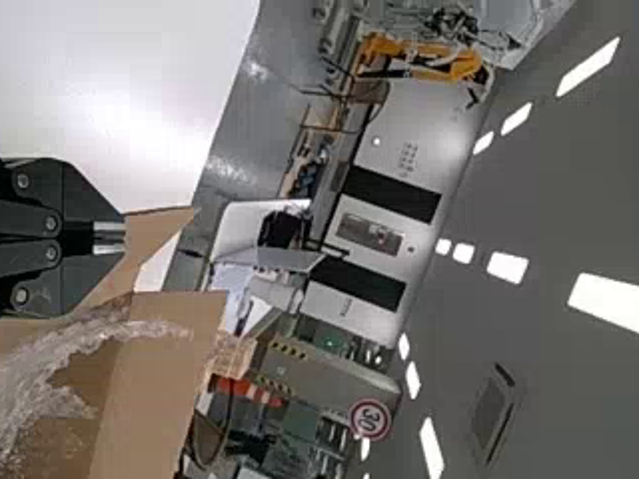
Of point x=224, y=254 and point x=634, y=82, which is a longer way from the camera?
point x=634, y=82
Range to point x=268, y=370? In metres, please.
8.34 m
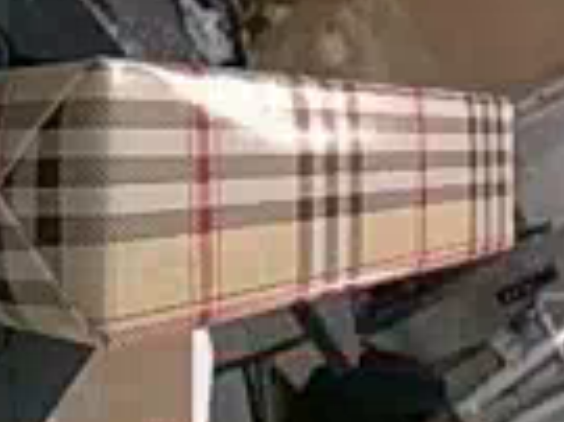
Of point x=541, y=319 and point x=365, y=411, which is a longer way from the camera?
point x=541, y=319
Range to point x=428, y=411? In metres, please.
2.13 m
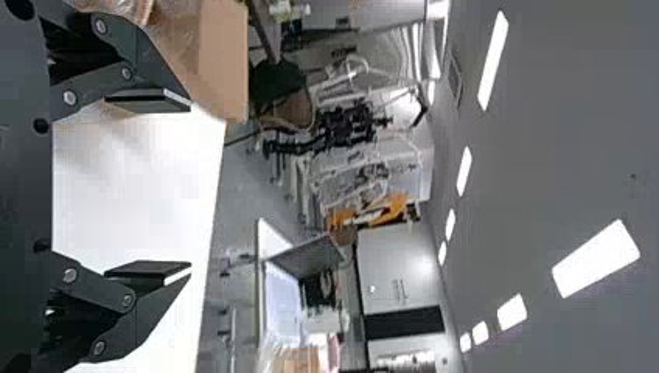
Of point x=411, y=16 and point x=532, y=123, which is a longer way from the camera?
point x=411, y=16
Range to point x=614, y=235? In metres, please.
2.36 m
